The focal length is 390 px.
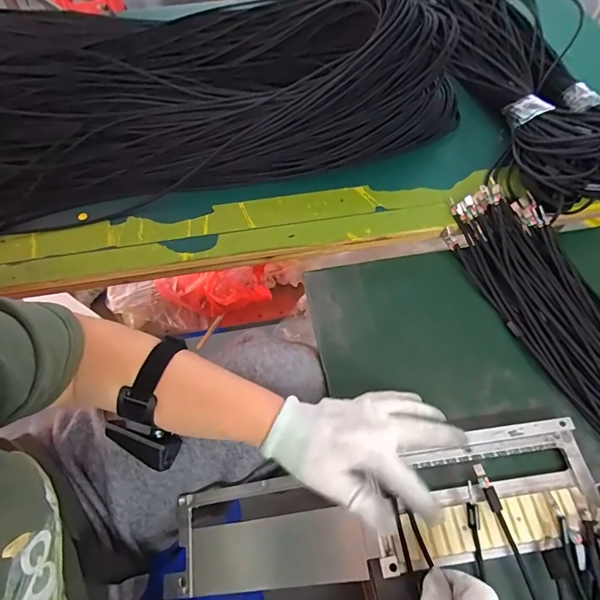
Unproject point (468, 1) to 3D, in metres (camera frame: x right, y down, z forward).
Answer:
(0.275, -0.485, 0.655)

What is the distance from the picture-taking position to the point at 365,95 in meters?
0.46

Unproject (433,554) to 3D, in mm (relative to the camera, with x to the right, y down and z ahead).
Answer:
(111, 212, 319)

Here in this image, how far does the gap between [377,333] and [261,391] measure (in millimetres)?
157

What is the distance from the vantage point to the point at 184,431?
34.6 centimetres

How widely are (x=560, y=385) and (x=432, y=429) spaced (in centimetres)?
16.2

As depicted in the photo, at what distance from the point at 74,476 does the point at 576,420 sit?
0.52m

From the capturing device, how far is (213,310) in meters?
0.77

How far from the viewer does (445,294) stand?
44.8cm

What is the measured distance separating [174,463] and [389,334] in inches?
10.40

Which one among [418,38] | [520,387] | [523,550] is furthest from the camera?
[418,38]

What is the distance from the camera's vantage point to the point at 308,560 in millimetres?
331

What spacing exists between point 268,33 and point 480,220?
0.38 meters

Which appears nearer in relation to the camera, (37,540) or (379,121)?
(37,540)

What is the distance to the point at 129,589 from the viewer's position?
0.41 metres

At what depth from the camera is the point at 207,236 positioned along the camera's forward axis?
1.545 ft

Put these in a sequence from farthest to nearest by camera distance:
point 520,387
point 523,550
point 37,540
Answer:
point 520,387 → point 523,550 → point 37,540

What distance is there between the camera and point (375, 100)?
468 millimetres

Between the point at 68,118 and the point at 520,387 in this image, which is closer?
the point at 520,387

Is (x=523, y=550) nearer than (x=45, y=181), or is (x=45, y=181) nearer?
(x=523, y=550)

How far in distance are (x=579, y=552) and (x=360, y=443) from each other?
20.4cm

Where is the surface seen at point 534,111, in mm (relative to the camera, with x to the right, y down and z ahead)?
(302, -242, 515)

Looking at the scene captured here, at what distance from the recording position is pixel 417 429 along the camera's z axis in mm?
336
